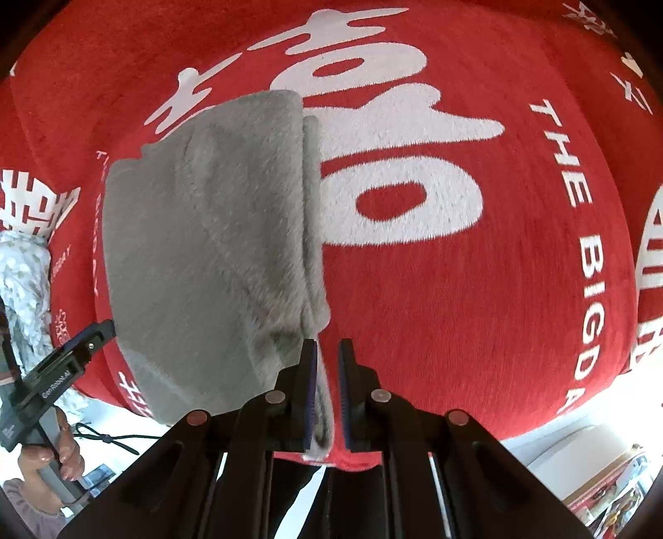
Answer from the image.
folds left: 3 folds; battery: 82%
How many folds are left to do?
3 folds
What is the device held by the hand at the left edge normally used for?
It is a hand-held gripper used for grasping and picking up objects.
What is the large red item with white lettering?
It is a soft, fuzzy blanket or cover with white writing printed on it.
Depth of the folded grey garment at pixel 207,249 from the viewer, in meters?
0.151 metres
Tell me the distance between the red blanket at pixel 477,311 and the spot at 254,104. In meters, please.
0.214 metres
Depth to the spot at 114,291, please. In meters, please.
0.180 metres
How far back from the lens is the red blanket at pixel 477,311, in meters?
0.149 metres
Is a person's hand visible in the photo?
Yes, at the lower left.
